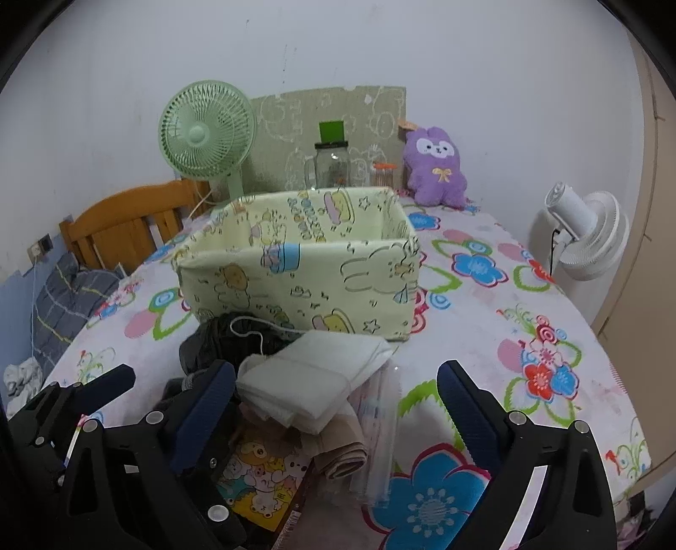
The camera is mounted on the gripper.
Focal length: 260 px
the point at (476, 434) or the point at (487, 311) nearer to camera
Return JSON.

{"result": "point at (476, 434)"}

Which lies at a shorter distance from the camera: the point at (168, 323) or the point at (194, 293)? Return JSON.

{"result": "point at (194, 293)"}

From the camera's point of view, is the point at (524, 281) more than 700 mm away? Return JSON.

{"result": false}

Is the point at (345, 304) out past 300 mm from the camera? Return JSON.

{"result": false}

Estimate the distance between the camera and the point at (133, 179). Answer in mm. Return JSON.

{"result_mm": 626}

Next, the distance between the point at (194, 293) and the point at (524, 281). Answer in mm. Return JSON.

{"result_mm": 379}

